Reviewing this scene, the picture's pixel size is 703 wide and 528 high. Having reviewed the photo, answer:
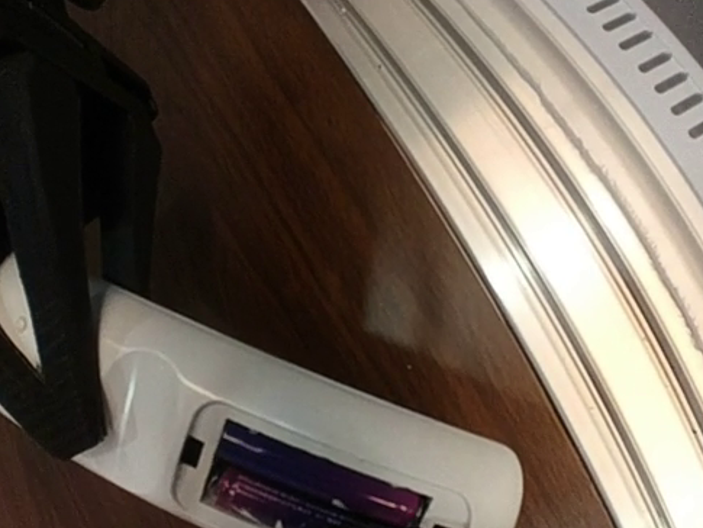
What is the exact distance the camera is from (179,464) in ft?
0.304

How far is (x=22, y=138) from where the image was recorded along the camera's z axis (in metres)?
0.075

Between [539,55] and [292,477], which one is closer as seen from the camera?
[292,477]

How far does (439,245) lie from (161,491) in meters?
0.129

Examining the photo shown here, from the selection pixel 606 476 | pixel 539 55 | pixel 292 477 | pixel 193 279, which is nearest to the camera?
pixel 292 477

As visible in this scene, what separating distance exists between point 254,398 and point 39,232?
0.176 feet

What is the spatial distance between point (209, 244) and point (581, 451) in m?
0.177

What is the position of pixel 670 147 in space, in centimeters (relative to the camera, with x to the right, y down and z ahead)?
(12.2, -4.7, 15.7)

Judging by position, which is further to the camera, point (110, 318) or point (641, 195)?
point (641, 195)

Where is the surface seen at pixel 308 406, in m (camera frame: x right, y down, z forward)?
(-0.009, 0.029, 0.095)

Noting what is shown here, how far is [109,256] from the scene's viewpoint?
11.5 cm

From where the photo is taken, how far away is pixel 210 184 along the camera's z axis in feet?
0.718

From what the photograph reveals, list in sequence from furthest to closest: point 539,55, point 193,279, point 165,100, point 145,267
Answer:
point 165,100
point 193,279
point 539,55
point 145,267

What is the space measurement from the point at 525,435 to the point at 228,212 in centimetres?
15.5

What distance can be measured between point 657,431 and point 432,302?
0.099m

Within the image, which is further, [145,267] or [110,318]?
[145,267]

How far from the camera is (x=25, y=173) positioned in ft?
0.253

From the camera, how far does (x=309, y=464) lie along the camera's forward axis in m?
0.091

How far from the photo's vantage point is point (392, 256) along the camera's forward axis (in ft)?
0.614

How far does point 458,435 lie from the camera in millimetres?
99

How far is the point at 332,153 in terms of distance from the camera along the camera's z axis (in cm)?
20.2

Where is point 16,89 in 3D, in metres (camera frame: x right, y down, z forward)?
(-0.062, -0.033, 0.073)

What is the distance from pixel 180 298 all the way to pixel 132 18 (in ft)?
0.610
